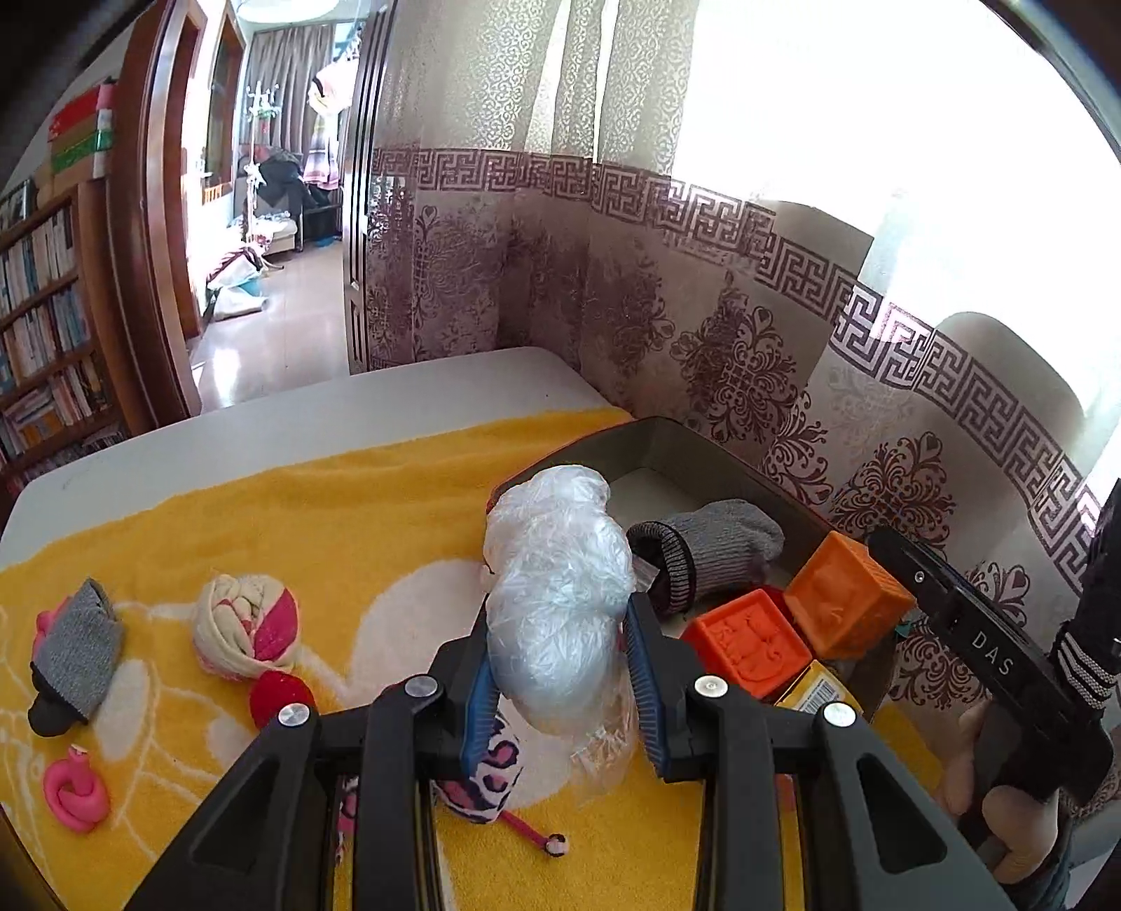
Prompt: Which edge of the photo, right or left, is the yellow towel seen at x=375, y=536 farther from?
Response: right

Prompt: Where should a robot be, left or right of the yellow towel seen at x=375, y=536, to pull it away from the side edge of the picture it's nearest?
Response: right

